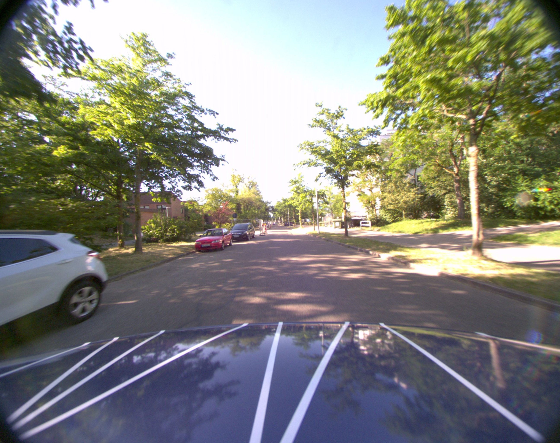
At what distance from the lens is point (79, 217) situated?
8184 mm

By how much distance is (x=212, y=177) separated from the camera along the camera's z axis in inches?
466

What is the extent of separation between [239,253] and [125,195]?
28.0ft

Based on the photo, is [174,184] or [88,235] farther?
[174,184]

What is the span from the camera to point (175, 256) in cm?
1075

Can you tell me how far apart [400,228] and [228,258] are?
52.1ft

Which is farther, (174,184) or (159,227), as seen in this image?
(159,227)

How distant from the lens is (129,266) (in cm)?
816

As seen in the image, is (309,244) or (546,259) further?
(309,244)

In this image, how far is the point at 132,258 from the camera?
9566 millimetres

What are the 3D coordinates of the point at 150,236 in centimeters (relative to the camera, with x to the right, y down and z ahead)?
(-1070, 101, 1609)

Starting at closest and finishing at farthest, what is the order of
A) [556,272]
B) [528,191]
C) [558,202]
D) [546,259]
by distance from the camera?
[556,272] → [546,259] → [558,202] → [528,191]

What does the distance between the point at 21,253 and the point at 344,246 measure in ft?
39.2

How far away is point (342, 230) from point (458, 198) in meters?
11.5

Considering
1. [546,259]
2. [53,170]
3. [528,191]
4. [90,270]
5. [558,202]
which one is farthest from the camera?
[528,191]

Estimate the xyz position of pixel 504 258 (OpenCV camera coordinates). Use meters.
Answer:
(7.67, 1.21, 6.77)

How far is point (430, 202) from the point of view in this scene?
27307mm

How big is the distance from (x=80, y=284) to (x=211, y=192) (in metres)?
40.3

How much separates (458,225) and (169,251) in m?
20.4

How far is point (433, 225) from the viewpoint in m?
16.3

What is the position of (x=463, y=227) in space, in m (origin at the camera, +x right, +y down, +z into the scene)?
(13.36, 0.28, 14.40)

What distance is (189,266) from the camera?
8.39 m

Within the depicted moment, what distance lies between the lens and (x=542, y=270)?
5306mm
